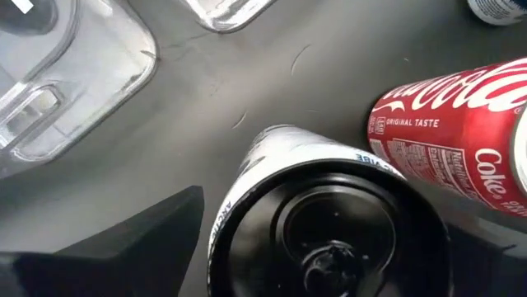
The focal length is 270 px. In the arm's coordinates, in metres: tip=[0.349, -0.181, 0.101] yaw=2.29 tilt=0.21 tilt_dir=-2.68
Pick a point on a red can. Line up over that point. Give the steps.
Red can: at (447, 123)
Going straight down, the gripper lands at: (290, 197)
Error right in the image: about 0.072 m
Error up in the image: about 0.029 m
Image right, in the arm's axes = (cos(yaw), sin(yaw)) = (cos(2.29), sin(2.29)) = (-0.659, 0.752)
Image up, in the arm's axes = (-sin(yaw), cos(yaw)) = (-0.752, -0.659)
Move = error right * image right + error up * image up = 0.072 * (-0.659, 0.752) + 0.029 * (-0.752, -0.659) = (-0.069, 0.035) m
New position = tip + move = (0.349, -0.181) + (-0.069, 0.035) = (0.280, -0.146) m
Distance to move = sqrt((-0.069)^2 + 0.035^2) = 0.077 m
Lined up to begin with (within 0.02 m)? 0.077 >= 0.02, so no
